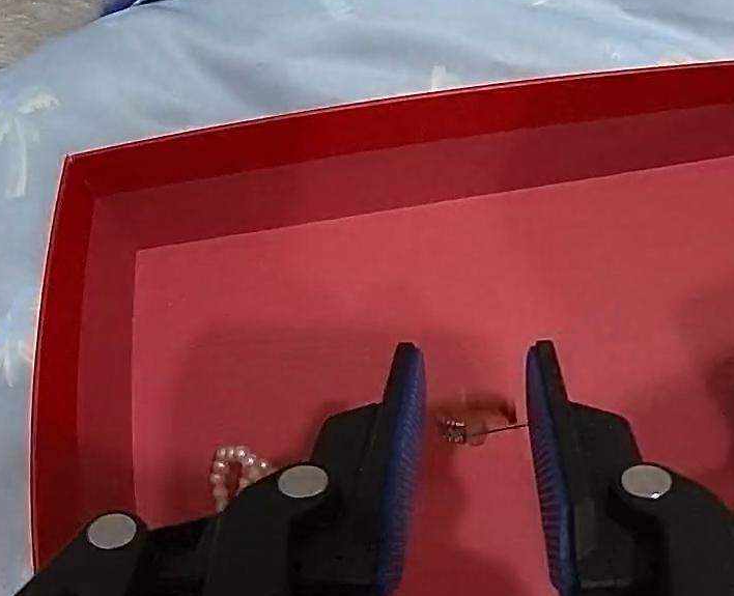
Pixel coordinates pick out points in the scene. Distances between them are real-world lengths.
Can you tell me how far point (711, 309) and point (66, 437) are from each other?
183 mm

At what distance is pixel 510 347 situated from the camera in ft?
0.58

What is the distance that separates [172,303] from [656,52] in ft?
0.63

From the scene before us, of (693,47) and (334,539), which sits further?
(693,47)

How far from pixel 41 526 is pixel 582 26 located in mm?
233

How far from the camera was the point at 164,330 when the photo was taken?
7.47 inches

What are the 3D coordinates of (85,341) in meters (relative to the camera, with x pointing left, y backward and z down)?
(0.076, -0.160, 0.014)

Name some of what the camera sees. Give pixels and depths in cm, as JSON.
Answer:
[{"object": "red tray", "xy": [369, 144], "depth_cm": 17.4}]

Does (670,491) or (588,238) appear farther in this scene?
(588,238)

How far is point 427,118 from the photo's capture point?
0.17 m

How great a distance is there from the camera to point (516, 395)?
0.17 m

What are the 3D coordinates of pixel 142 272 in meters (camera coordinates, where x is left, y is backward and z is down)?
(0.073, -0.199, -0.006)

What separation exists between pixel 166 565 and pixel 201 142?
0.398ft

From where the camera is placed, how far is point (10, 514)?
177 mm

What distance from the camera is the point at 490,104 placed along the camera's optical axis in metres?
0.17

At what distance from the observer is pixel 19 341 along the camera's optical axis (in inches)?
8.09

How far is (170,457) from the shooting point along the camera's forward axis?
0.566 ft

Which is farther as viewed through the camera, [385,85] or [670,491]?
[385,85]
